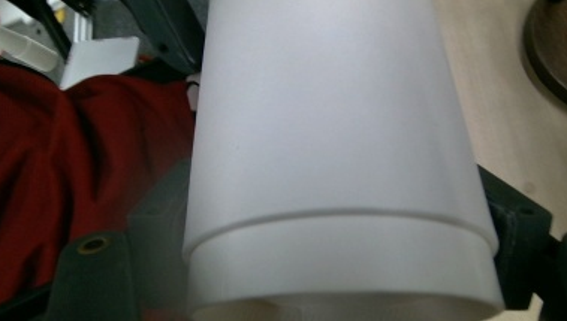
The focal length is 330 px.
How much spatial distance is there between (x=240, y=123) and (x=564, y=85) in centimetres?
18.9

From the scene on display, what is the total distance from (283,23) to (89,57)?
1.17m

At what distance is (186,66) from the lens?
104mm

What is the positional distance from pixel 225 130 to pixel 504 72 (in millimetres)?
192

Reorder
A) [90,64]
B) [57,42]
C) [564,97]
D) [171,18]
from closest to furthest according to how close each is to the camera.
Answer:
[171,18] < [564,97] < [90,64] < [57,42]

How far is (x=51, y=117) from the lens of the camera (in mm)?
306

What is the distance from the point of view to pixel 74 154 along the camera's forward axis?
0.26 meters

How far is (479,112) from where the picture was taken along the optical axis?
0.603 feet

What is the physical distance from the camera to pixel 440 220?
2.12 inches

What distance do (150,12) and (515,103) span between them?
0.626 feet

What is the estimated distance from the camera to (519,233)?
0.211ft

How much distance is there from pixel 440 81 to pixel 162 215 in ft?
0.21

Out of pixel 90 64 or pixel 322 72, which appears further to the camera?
pixel 90 64

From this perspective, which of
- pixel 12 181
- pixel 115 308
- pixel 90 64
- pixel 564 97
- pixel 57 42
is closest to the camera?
pixel 115 308

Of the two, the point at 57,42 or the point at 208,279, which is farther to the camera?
the point at 57,42

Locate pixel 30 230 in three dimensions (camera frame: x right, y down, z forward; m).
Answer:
(-0.184, 0.051, 0.242)

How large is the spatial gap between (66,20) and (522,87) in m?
1.62

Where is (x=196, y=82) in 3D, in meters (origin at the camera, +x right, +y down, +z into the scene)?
(-0.093, -0.084, 0.352)

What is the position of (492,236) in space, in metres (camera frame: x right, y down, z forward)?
(0.040, 0.015, 0.061)

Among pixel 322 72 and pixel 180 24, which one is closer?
pixel 322 72

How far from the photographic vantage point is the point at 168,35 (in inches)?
3.89

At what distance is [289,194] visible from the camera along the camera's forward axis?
0.05 meters

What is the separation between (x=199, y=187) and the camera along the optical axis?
0.06 m
